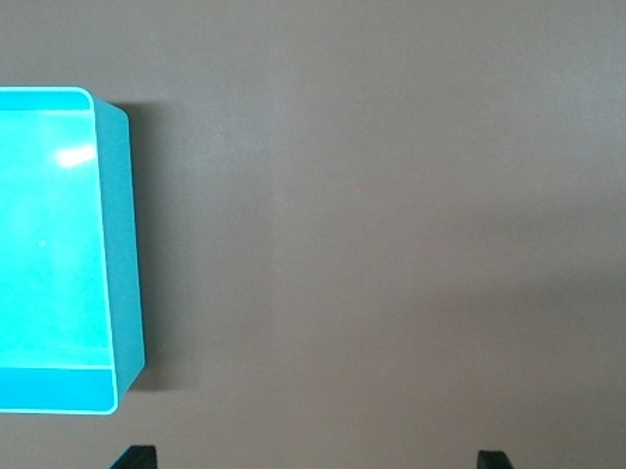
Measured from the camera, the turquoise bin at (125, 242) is 59.8 centimetres away.
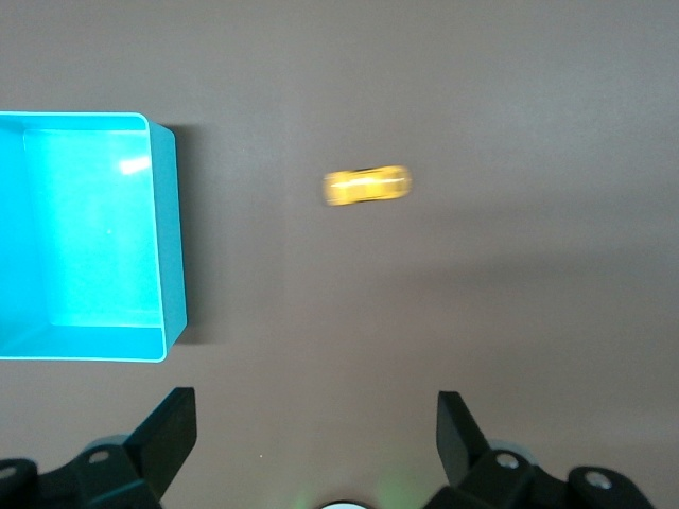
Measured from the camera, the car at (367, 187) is 59.6 centimetres away.
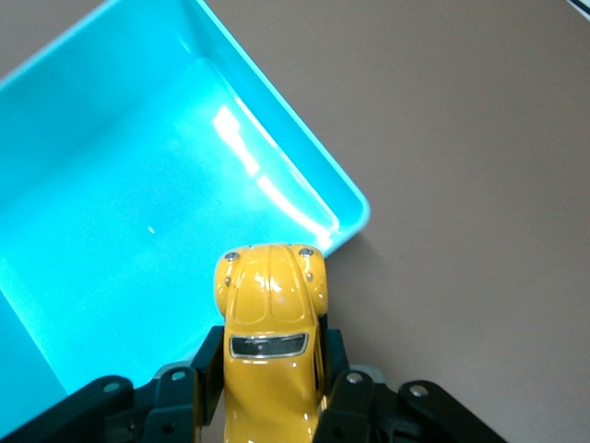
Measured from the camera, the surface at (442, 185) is 33.4 centimetres away.
